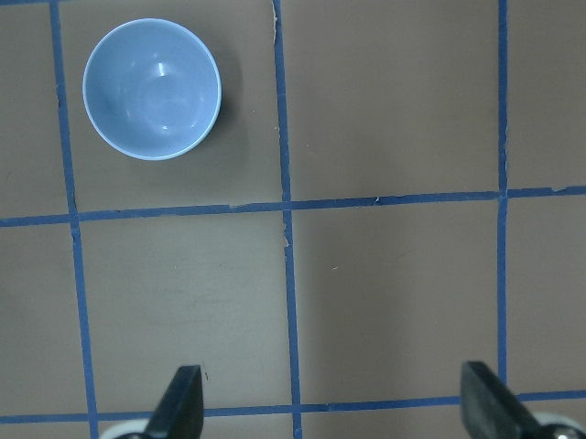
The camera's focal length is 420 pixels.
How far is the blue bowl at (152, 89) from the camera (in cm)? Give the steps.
True size ≈ 13.6 cm
Edge pixels: (103, 138), (201, 40)
Size in the image = √((201 - 103)² + (138 - 40)²) = 139 px
Depth = focal length × true size / size in the image = 420 × 13.6 / 139 = 41.1 cm
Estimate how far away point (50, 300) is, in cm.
49.1
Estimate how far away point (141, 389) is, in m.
0.500
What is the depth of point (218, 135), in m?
0.471
